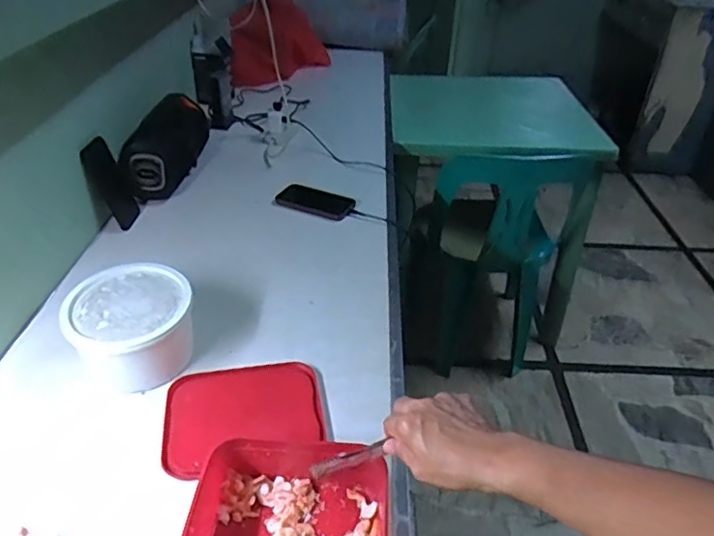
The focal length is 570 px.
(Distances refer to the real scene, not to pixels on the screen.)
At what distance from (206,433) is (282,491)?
13.2 cm

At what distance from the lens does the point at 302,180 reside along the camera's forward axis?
1287mm

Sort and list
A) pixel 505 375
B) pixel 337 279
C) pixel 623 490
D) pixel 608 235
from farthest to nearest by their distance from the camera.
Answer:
pixel 608 235 → pixel 505 375 → pixel 337 279 → pixel 623 490

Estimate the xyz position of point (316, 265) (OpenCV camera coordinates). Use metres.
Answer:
(-0.072, -0.004, 1.010)

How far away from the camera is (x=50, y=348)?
0.822m

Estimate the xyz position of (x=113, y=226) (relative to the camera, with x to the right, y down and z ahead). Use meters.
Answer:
(-0.461, -0.078, 1.072)

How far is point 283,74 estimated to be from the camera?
1894mm

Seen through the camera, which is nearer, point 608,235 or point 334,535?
point 334,535

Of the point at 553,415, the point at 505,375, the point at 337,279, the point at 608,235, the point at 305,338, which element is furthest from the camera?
the point at 608,235

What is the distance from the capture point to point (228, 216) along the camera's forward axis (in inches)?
45.52

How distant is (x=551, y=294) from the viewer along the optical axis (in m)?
1.985

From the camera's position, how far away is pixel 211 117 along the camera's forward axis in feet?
4.713

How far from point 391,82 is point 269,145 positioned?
62.9cm

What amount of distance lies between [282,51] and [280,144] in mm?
704

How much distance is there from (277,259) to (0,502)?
0.551m

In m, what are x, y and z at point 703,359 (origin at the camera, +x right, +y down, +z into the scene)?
(1.105, 0.291, 1.802)

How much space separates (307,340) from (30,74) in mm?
594

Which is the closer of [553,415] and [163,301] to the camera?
[163,301]

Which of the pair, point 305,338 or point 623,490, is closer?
point 623,490

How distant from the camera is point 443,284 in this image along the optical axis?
201.1cm

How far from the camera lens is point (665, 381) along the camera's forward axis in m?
1.720

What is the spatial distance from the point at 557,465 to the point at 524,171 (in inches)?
39.14

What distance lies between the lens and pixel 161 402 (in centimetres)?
73.3
